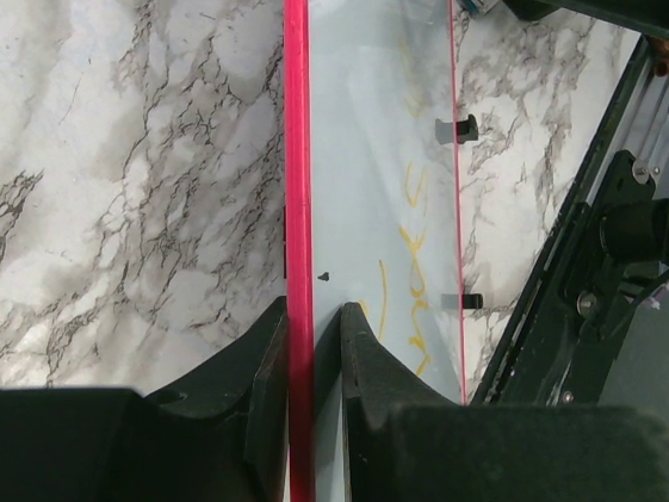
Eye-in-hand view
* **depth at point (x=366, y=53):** 18.3 centimeters
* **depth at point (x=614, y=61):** 54.2 centimeters
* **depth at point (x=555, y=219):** 48.1 centimeters
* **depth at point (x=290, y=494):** 11.4 centimeters
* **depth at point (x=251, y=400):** 7.5 centimeters
